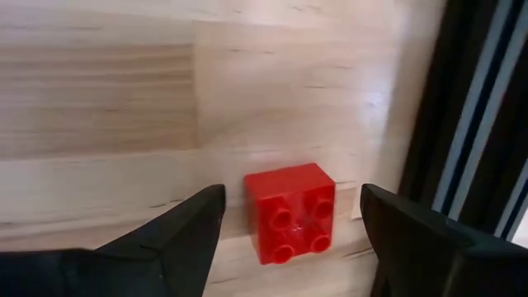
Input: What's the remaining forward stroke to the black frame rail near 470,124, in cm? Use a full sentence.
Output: The along-axis distance from the fingertips to the black frame rail near 470,124 works out to 2.0 centimeters.
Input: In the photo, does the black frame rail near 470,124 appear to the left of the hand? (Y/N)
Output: N
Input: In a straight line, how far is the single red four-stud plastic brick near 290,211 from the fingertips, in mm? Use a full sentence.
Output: The gap between the jaw tips and the single red four-stud plastic brick near 290,211 is about 12 millimeters.
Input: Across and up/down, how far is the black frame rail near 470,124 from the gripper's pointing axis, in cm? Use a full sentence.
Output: In gripper coordinates, pointing the fingers straight at the black frame rail near 470,124 calls for a shift of 8.0 centimeters right and 2.4 centimeters up.
